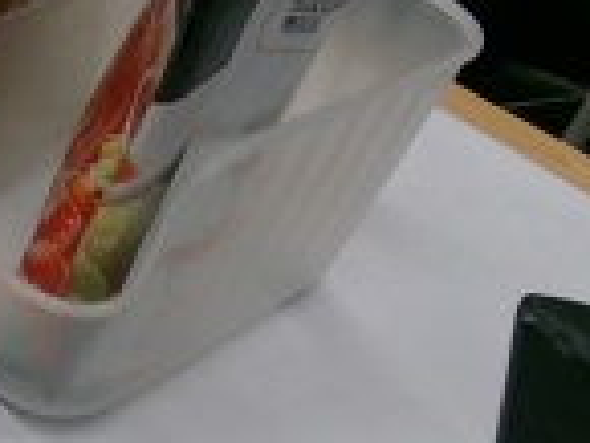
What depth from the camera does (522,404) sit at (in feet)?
0.32

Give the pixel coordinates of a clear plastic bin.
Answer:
[286,180]

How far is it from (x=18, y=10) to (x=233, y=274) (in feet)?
0.31

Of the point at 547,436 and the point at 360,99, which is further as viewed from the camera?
the point at 360,99

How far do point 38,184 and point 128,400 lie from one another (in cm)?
8.6

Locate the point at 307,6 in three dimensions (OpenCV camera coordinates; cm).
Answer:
(0.1, -3.7, 15.8)

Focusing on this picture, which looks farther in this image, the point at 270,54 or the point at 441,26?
the point at 441,26

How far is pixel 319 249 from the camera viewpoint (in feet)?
0.87

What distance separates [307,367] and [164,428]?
5.3 centimetres

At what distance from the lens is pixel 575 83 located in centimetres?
214.8

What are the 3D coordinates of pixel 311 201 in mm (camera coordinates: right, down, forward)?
(3, -5, 230)

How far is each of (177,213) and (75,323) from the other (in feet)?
0.11

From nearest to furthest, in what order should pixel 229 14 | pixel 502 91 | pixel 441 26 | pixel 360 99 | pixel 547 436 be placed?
pixel 547 436 < pixel 229 14 < pixel 360 99 < pixel 441 26 < pixel 502 91

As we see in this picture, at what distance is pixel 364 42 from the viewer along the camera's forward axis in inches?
10.82

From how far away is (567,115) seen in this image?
2010 mm

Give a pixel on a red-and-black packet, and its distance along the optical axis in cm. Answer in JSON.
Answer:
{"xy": [205, 42], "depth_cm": 14.9}

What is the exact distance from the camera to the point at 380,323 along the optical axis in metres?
0.29

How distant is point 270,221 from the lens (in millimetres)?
215

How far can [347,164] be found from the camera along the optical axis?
232 millimetres
